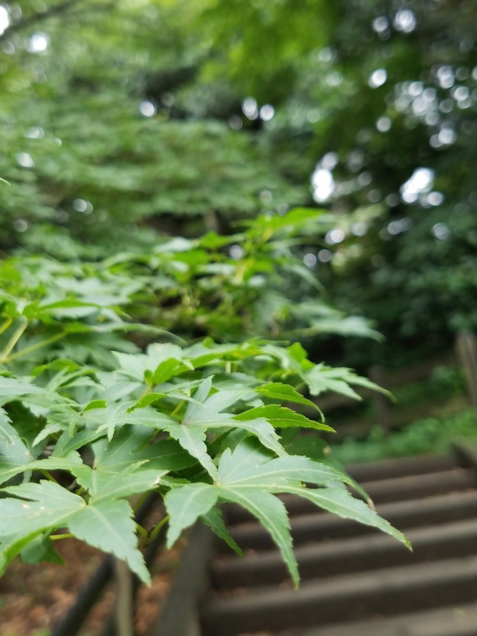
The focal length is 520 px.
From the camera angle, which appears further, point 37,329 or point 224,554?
point 224,554

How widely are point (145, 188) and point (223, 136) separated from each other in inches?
63.0

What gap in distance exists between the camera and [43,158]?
311cm

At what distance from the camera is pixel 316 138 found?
25.7ft

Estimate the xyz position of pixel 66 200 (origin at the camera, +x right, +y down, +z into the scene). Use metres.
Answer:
(-1.23, -0.84, 3.72)

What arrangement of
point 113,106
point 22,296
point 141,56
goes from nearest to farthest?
point 22,296 → point 113,106 → point 141,56

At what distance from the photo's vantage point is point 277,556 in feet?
11.8

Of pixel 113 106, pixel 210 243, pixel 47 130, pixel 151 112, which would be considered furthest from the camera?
pixel 151 112

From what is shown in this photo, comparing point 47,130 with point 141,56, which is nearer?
point 47,130

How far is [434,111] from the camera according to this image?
7384mm

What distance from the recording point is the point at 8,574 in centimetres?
425

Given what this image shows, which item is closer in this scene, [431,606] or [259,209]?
[431,606]

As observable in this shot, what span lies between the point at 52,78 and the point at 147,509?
523 cm

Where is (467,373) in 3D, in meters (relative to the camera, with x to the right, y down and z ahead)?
(2.48, 0.60, 5.51)

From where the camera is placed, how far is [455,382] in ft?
23.4

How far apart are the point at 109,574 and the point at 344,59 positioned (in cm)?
712

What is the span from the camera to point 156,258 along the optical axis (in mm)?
1664

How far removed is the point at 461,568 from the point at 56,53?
5611 millimetres

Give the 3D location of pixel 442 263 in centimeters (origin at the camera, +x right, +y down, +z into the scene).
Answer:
(292, -79, 720)

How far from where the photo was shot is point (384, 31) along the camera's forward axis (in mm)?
7071

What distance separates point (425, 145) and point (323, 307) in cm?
688

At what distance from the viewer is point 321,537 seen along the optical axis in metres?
3.77

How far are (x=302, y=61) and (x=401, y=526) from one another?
20.2 feet
